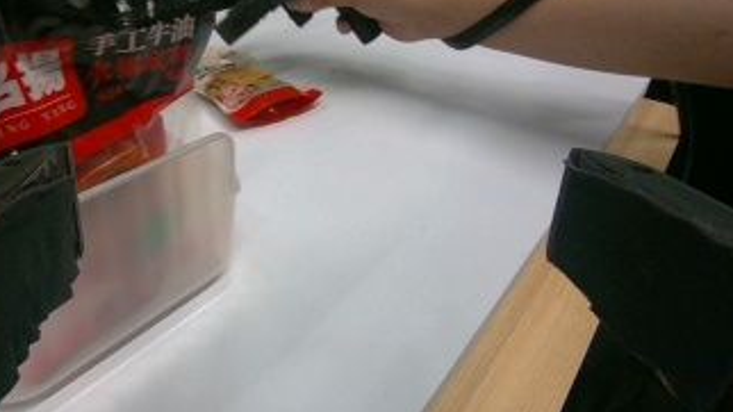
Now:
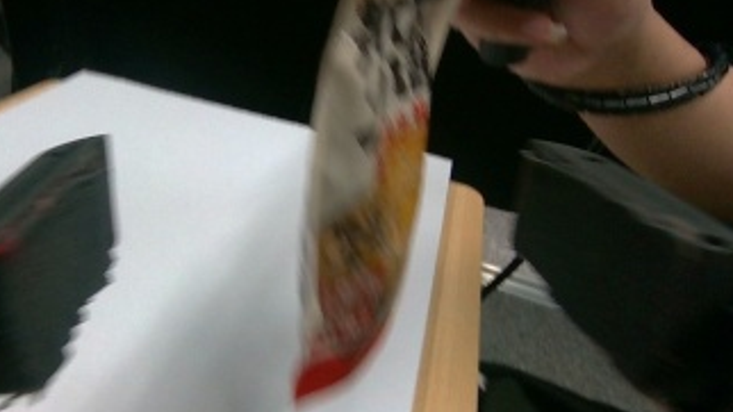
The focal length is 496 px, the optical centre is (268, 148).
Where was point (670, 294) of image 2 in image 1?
on the gripper
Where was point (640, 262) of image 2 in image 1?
on the gripper
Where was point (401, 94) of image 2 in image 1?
moved
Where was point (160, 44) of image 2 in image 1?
hidden
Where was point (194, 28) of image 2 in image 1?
out of view
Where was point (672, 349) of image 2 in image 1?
on the gripper
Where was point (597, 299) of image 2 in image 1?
on the gripper
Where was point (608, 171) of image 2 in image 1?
on the gripper
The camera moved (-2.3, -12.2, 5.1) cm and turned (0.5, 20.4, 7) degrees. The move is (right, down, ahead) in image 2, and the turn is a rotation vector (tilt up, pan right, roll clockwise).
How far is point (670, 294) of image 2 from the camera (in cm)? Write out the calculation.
Same point in image 1: it moves with the camera, so can't triangulate
Depth by eye ≈ 6.2 cm
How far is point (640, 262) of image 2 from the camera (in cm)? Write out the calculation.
Same point in image 1: it moves with the camera, so can't triangulate
Depth by eye ≈ 6.6 cm
